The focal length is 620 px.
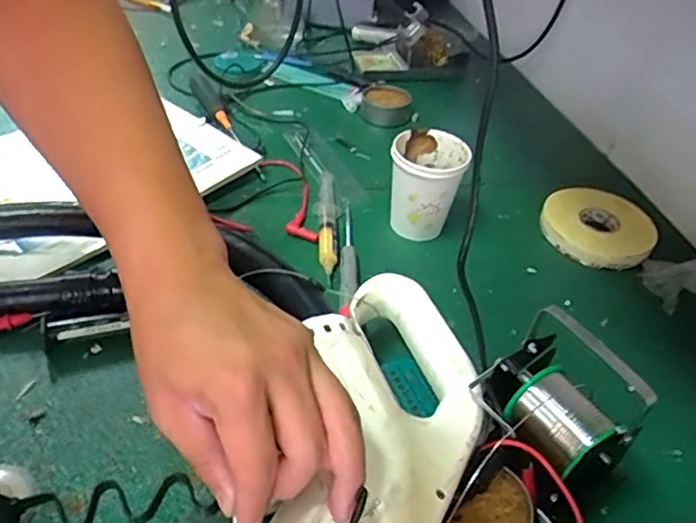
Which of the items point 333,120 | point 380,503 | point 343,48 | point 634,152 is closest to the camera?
point 380,503

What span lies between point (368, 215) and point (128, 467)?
13.76 inches

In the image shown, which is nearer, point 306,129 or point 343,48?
point 306,129

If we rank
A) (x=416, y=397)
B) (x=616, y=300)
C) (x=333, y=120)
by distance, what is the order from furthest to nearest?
1. (x=333, y=120)
2. (x=616, y=300)
3. (x=416, y=397)

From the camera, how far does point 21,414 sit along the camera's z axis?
431 mm

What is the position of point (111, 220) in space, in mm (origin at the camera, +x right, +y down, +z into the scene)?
(-124, -22, 327)

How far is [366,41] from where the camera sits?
106.8cm

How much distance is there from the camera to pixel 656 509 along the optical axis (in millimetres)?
419

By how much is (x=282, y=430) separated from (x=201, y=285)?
82 mm

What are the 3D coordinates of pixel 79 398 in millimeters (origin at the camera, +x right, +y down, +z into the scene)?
(-194, 99, 447)

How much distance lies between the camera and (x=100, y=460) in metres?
0.412

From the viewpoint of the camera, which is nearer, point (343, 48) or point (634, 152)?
point (634, 152)

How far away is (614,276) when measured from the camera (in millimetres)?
627

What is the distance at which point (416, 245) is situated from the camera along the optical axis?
621mm

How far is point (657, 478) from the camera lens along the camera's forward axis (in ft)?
1.442

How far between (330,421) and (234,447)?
47 mm

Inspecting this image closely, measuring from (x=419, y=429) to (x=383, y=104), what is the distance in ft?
1.773

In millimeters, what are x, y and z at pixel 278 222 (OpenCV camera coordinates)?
(-70, -39, 624)

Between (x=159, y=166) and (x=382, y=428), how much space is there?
0.634 ft

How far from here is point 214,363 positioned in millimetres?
275

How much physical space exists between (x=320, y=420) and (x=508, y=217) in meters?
0.430

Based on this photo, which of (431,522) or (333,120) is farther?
(333,120)

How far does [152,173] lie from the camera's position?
33.3 cm
